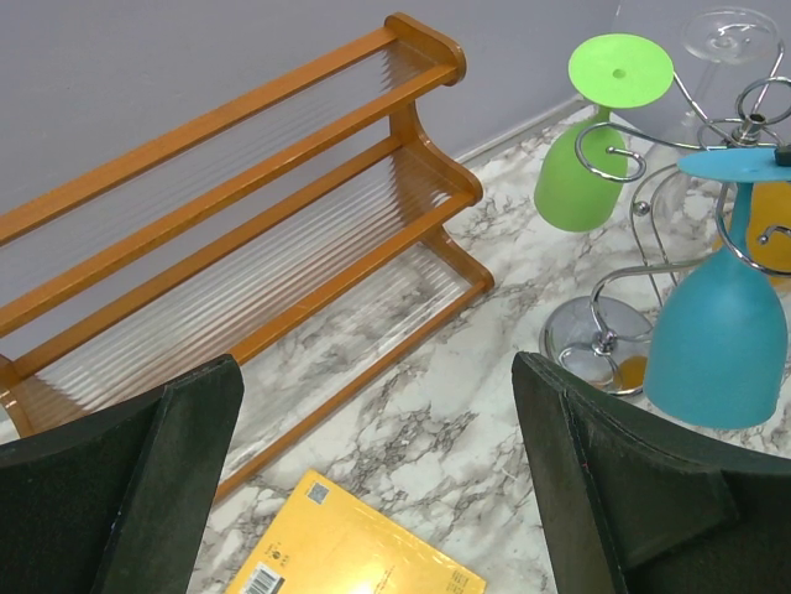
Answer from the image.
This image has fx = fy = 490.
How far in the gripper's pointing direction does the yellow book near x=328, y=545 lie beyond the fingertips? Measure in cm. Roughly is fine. 4
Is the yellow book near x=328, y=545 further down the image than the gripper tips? yes
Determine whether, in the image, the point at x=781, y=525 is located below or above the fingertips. below
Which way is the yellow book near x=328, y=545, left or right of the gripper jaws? left
